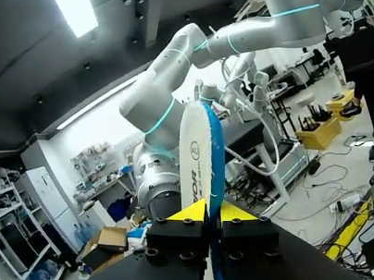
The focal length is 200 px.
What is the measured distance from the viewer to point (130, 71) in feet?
13.855

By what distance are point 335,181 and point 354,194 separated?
0.287 m

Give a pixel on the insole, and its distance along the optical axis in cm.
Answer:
(198, 149), 12.2 cm

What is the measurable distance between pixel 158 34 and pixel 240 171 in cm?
387.6

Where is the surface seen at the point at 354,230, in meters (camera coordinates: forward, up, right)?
(0.726, -0.554, 0.931)

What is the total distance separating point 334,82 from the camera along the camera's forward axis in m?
3.572

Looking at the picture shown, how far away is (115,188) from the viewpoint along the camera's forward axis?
14.006ft

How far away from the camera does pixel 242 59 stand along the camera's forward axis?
1.241 metres

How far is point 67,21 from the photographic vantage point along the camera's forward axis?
1403 millimetres

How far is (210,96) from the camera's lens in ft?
4.511

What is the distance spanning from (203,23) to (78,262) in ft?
17.787

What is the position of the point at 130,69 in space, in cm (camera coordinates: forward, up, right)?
(422.2, 160.4, -136.2)

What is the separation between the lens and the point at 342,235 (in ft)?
2.537

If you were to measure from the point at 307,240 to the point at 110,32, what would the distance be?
4.335 meters

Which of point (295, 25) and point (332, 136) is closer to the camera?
point (295, 25)

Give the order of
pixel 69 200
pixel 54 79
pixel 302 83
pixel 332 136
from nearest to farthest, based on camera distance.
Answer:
pixel 332 136 < pixel 54 79 < pixel 69 200 < pixel 302 83

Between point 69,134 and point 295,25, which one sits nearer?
point 295,25

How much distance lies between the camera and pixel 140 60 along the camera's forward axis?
4257 mm
